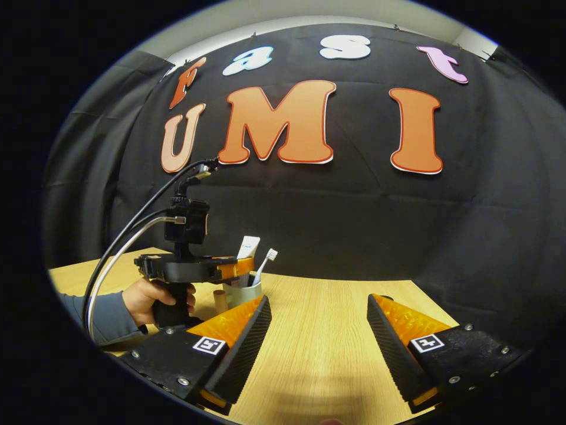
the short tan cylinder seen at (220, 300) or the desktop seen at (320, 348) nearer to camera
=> the desktop
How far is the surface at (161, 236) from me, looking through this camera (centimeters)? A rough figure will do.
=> roughly 74 centimeters
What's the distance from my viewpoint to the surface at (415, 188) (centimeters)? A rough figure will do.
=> roughly 42 centimeters
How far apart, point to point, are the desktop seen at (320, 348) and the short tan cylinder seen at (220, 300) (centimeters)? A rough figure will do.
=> roughly 20 centimeters
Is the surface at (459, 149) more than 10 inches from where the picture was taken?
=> yes
